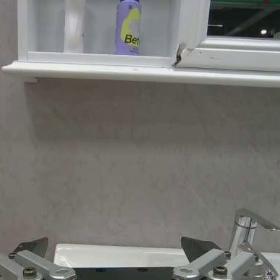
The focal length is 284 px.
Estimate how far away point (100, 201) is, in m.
0.647
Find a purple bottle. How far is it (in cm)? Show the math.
Location: (129, 29)
Opposite edges: (116, 27), (140, 28)
Size in the image = √((140 - 116)² + (28 - 27)²) = 24 px
Real size ≈ 4.2 cm
Distance = focal length · real size / size in the image = 284 · 4.2 / 24 = 49.7 cm
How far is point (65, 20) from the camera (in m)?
0.508
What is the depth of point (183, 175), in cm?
63.0
